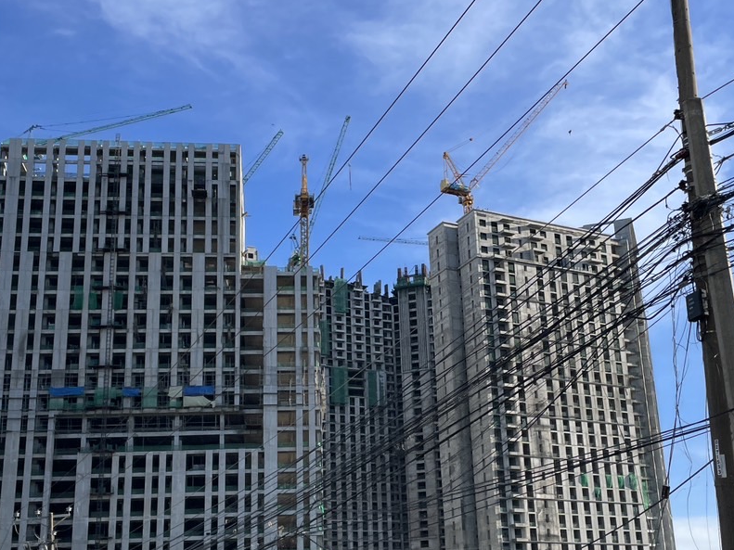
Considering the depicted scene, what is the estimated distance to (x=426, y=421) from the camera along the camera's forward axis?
20880 millimetres

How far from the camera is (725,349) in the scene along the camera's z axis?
1017cm

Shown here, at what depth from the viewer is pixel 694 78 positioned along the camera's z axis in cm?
1121

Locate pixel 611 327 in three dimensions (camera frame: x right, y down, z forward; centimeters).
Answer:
(303, 66, 1151)

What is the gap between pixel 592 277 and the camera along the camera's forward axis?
15.0 m

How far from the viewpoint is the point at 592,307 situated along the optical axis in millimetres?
14476

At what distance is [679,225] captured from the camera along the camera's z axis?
1097 cm

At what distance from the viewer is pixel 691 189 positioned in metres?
10.9

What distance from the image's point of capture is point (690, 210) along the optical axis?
34.9ft

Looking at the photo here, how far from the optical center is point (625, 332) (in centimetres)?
1454
